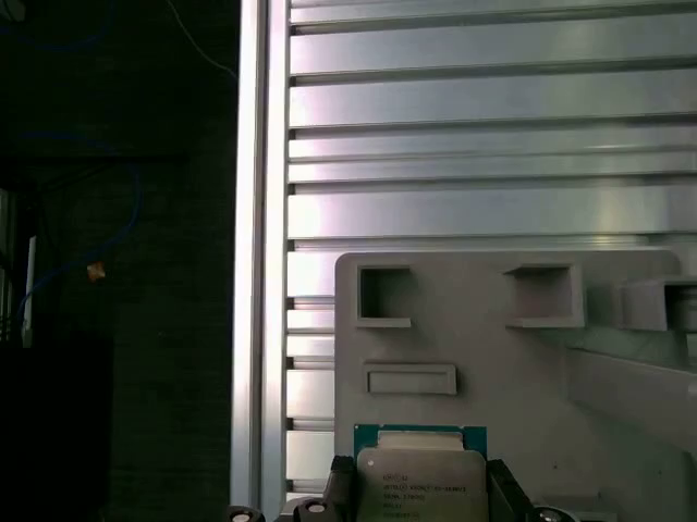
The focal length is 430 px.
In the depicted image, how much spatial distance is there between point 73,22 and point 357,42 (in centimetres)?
130.0

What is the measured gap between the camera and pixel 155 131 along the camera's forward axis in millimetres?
1145

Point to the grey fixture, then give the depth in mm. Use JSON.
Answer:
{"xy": [479, 343], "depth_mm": 270}

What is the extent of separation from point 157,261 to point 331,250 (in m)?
0.950

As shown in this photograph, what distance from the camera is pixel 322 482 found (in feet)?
0.908

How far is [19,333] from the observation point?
2.963ft

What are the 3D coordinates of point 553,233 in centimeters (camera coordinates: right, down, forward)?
(13.4, -2.1, 28.0)

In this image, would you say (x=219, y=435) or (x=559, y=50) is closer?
(x=559, y=50)

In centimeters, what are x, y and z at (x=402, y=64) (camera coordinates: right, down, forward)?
(3.8, -14.1, 30.0)

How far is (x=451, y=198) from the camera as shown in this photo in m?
0.288

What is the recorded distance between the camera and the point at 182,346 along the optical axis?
1082 millimetres

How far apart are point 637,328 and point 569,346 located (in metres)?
0.038

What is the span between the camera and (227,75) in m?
1.143

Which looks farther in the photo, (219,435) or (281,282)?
(219,435)

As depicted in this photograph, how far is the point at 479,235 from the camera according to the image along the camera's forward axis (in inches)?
11.19

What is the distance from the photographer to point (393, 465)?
0.122m

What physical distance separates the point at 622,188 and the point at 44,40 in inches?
59.27

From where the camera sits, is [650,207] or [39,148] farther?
[39,148]
